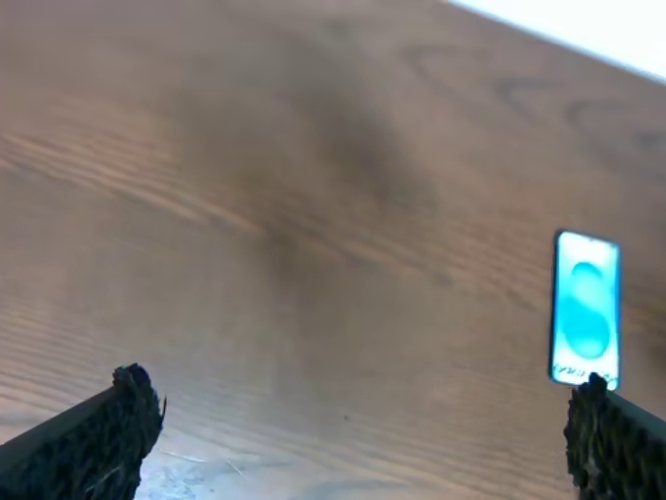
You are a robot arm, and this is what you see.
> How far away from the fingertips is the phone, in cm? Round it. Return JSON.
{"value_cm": 42}
